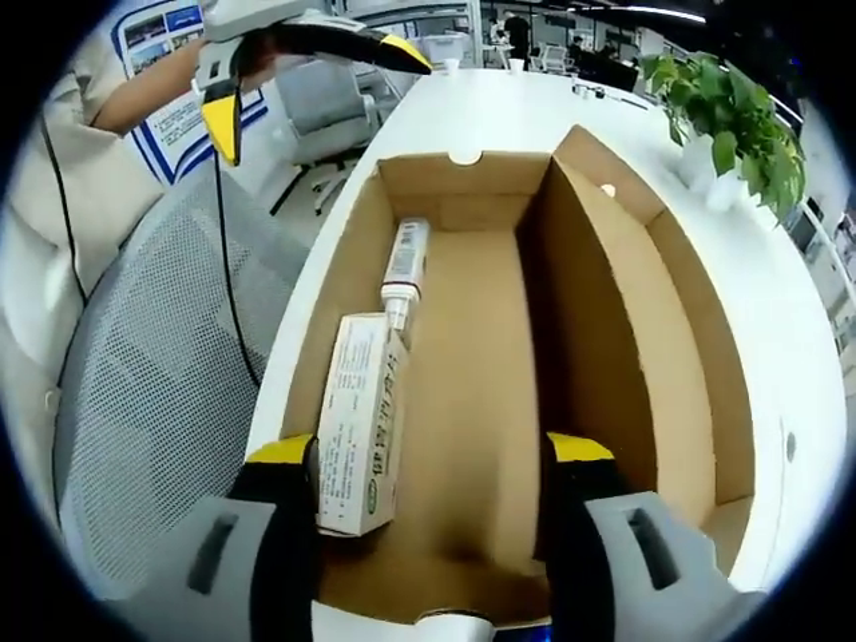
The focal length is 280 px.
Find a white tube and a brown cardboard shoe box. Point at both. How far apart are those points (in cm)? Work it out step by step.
White tube: pixel (405, 268), depth: about 21.8 cm
Brown cardboard shoe box: pixel (571, 317), depth: about 17.2 cm
Offset across the image: about 12.0 cm
Depth offset = 21.8 - 17.2 = 4.6 cm
Total distance = sqrt(offset across the image^2 + depth offset^2) = sqrt(12.0^2 + 4.6^2) = 12.9 cm
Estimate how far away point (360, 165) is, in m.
0.399
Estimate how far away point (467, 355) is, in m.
0.202
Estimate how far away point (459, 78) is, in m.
0.824
